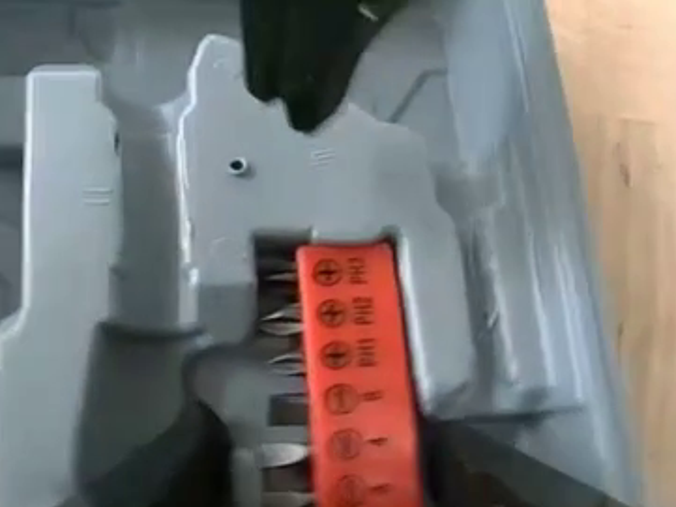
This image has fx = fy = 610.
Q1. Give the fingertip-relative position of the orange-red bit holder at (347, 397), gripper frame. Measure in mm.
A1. right 3 millimetres / up 15 millimetres / back 13 millimetres

